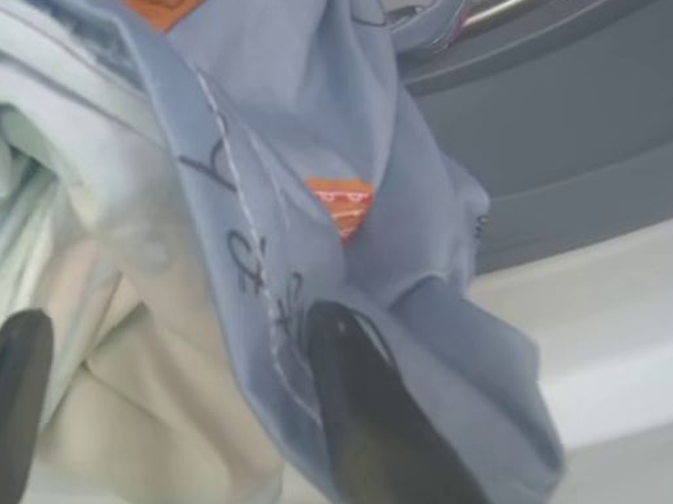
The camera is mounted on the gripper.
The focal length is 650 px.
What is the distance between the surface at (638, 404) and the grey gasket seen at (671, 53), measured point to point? ~4.0 in.
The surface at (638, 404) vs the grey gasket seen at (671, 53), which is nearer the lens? The grey gasket seen at (671, 53).
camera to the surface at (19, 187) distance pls ~3.5 in.
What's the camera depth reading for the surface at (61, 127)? ~3.1 in.
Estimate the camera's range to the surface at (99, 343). ~4.4 in.
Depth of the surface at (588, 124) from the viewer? ~6.1 in.
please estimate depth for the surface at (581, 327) ~7.4 in.
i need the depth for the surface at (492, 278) ~6.3 in.
